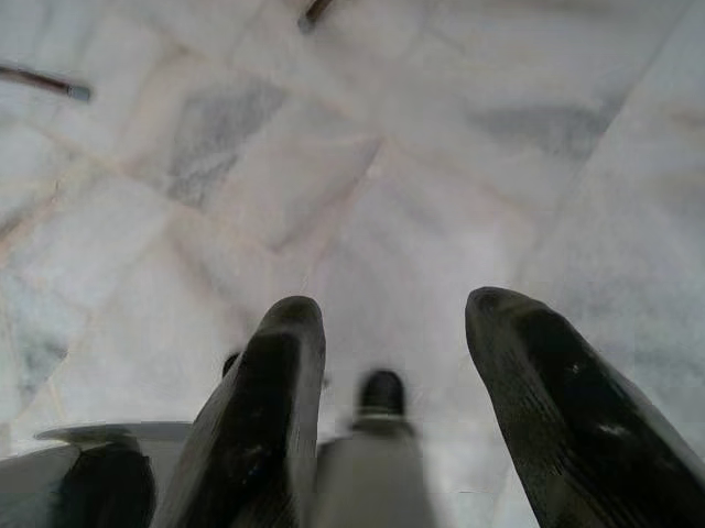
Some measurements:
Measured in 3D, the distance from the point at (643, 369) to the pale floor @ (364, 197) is 47.5 centimeters.
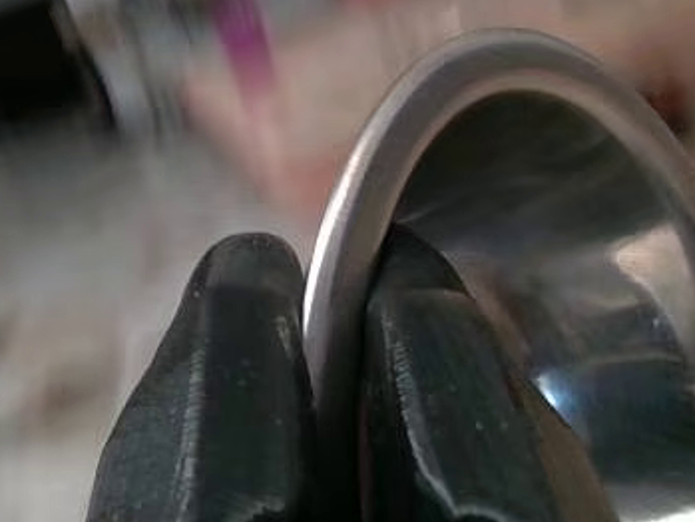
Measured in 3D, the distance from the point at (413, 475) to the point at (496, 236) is 8.4 centimeters.
